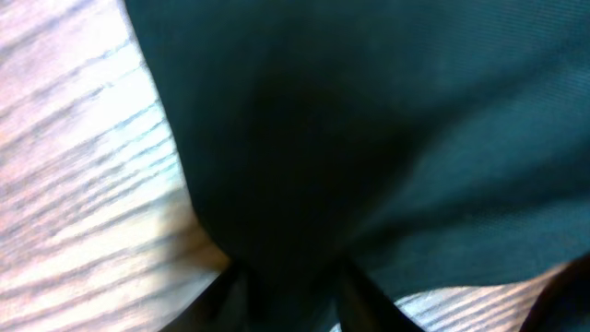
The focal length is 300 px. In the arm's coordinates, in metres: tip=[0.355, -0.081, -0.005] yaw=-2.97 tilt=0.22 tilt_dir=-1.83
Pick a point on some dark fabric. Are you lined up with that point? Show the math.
Dark fabric: pixel (380, 119)
Where the gripper would land: (291, 274)
Error right in the image ≈ 0.026 m
Error up in the image ≈ 0.048 m
Image right, in the arm's axes = (cos(yaw), sin(yaw)) = (cos(-2.97), sin(-2.97)) = (-0.985, -0.171)
Image up, in the arm's axes = (-sin(yaw), cos(yaw)) = (0.171, -0.985)
Move = error right × image right + error up × image up = 0.026 × (-0.985, -0.171) + 0.048 × (0.171, -0.985) = (-0.017, -0.052) m
Goal = tip + move = (0.355, -0.081) + (-0.017, -0.052) = (0.338, -0.133) m
Distance to move = √((-0.017)² + (-0.052)²) = 0.055 m
Lined up (within 0.02 m)? 0.055 ≥ 0.02, so no
